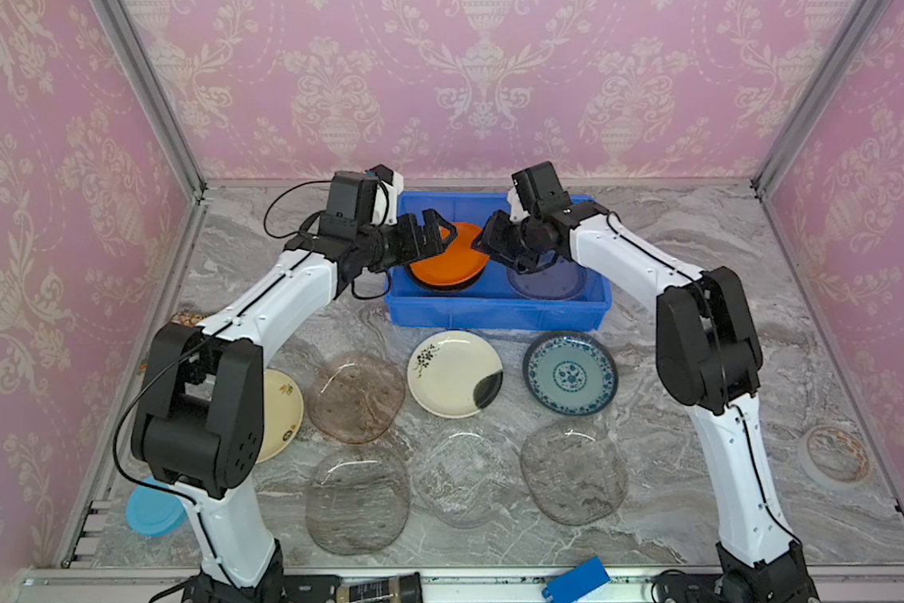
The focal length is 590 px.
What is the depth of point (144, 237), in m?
1.088
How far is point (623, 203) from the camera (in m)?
1.209
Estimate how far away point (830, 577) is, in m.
0.781
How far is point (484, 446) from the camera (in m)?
0.888
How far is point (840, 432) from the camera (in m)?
0.887
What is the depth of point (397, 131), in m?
1.171
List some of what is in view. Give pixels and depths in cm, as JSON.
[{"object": "blue card on rail", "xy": [564, 589], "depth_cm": 75.0}, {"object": "brown tinted glass plate", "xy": [356, 398], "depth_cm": 94.3}, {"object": "cream plate with black patch", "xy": [455, 373], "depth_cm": 96.0}, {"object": "black cylinder on rail", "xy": [403, 592], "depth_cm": 73.7}]
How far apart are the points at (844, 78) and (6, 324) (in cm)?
133.5
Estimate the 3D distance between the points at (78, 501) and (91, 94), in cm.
62.2
